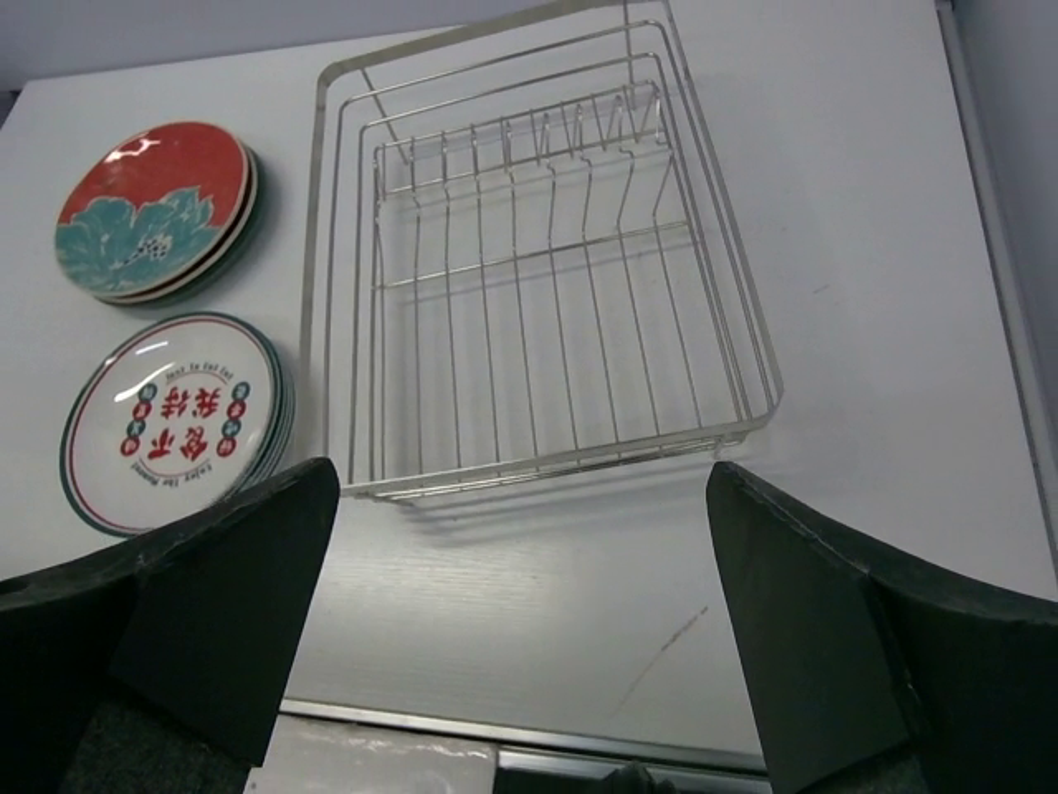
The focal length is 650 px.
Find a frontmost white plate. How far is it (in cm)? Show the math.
Position in the image: (167, 425)
Edge pixels: (62, 475), (273, 369)
Size in pixels = √((273 − 62)² + (475 − 369)²) = 236 px
Actual size ≈ 19.3 cm
Distance from the camera = focal length × actual size / size in pixels = 650 × 19.3 / 236 = 53.2 cm
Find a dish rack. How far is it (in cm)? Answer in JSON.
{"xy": [534, 305], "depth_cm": 55.2}
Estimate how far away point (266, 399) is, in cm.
53.8
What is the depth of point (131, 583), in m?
0.078
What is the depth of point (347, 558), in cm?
49.8
